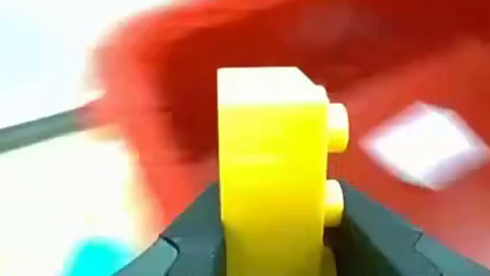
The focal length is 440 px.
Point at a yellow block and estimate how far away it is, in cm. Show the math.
Location: (270, 182)
Opposite edges: (221, 218), (338, 215)
Size in pixels = sqrt((338 - 221)**2 + (218 - 215)**2) = 117 px
Real size ~ 2.2 cm
Depth = focal length * real size / size in pixels = 440 * 2.2 / 117 = 8.3 cm
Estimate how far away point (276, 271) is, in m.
0.082
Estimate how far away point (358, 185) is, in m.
0.422
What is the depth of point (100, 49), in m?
0.244
